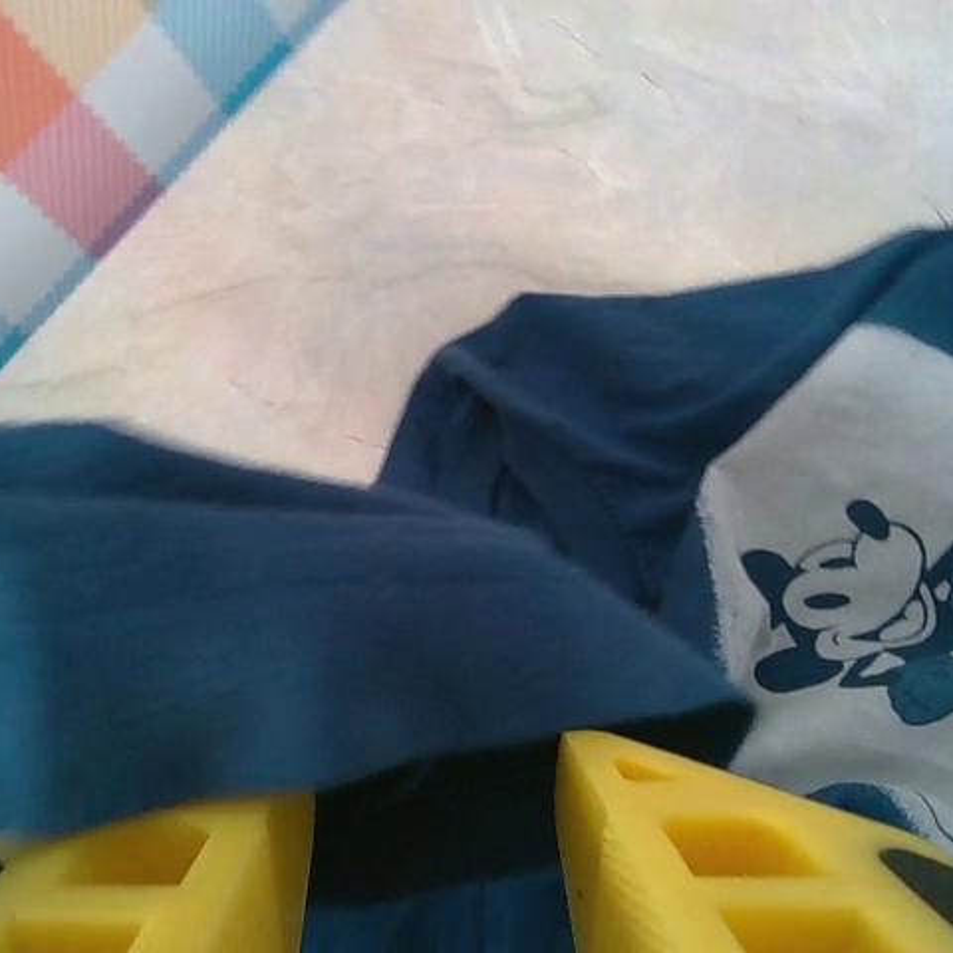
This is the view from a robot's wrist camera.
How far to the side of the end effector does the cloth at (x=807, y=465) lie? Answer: Right 13.1 centimeters
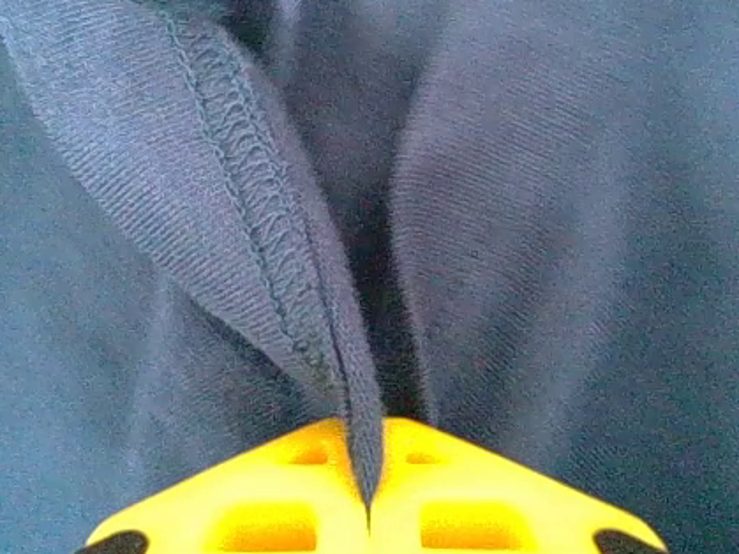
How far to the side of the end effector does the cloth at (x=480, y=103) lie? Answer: Right 1.7 centimeters
